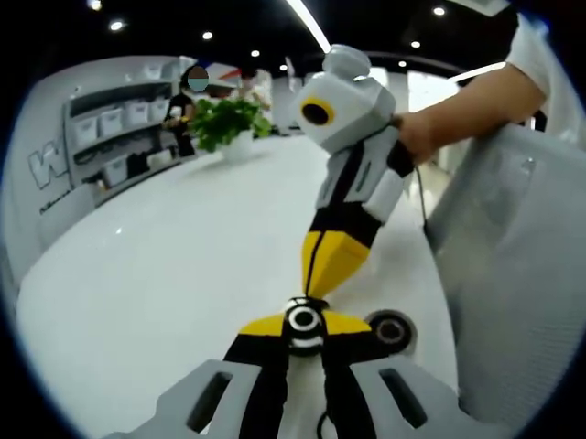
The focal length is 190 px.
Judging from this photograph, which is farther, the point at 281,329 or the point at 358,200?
the point at 358,200

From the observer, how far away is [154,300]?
0.154 metres

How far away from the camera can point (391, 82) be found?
11.671 ft

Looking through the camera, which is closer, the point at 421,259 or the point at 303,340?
the point at 303,340

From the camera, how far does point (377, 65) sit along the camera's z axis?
3.437m

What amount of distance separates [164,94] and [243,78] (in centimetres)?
159.2

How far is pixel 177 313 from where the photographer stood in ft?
0.470

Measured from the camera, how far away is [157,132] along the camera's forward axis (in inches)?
76.93

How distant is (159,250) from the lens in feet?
0.774

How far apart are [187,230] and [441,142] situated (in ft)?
1.232

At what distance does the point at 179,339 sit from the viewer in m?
0.119

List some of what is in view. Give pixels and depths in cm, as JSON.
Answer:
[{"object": "wheel", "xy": [304, 324], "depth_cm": 11.9}]

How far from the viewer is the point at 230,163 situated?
75.1 centimetres

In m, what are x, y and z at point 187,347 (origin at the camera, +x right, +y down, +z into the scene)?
(-0.091, 0.099, 0.115)

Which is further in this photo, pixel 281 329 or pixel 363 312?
pixel 363 312

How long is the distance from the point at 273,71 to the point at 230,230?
5.435m

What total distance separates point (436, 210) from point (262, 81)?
4.599 m

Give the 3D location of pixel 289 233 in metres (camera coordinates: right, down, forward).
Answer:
(-0.013, 0.012, 0.252)
